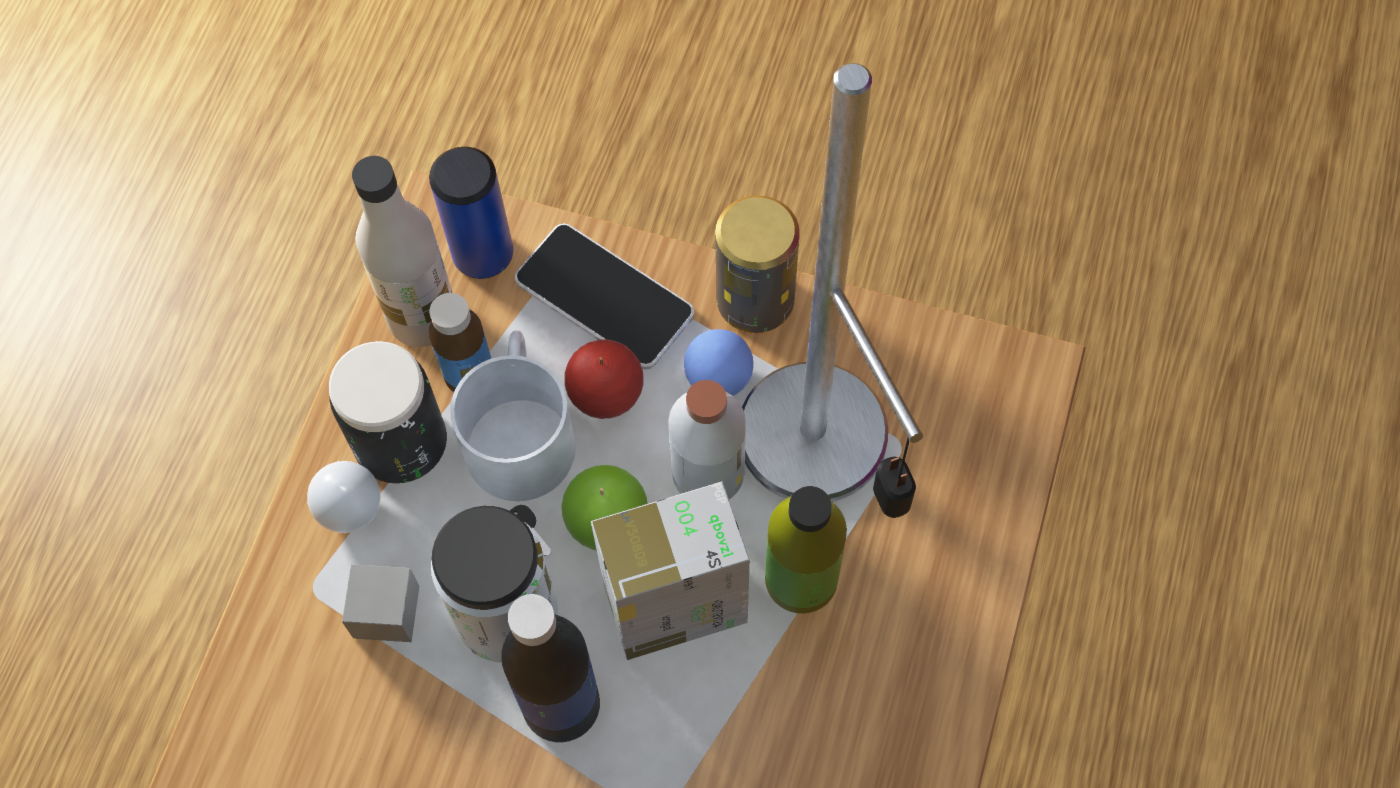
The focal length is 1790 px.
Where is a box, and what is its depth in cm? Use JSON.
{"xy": [674, 569], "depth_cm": 125.2}
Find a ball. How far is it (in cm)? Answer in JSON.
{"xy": [719, 360], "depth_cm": 142.6}
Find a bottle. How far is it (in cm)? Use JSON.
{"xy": [456, 338], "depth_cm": 139.1}
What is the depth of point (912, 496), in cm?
122.6
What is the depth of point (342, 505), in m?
1.385
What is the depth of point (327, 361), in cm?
217.9
